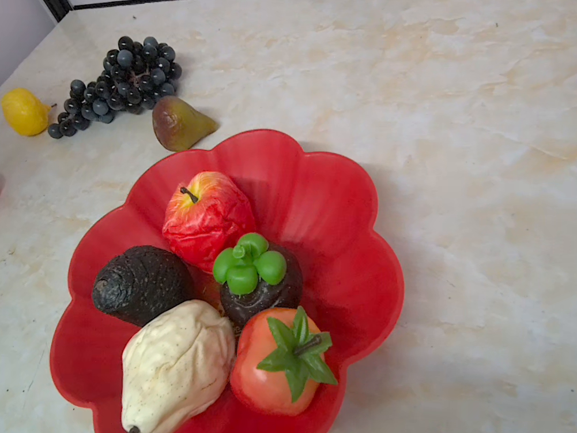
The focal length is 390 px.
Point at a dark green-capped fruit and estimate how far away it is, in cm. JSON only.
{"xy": [259, 280], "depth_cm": 25.7}
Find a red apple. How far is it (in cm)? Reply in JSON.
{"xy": [207, 217], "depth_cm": 27.9}
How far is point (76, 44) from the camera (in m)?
0.66
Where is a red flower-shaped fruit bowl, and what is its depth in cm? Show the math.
Location: (339, 256)
Edges: (50, 367), (396, 256)
Apparent size = sqrt((396 - 50)^2 + (367 - 256)^2) = 363 px
Actual size ≈ 24.5 cm
Depth = focal length * actual size / apparent size = 390 * 24.5 / 363 = 26.3 cm
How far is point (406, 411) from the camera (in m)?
0.24
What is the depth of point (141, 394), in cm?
22.1
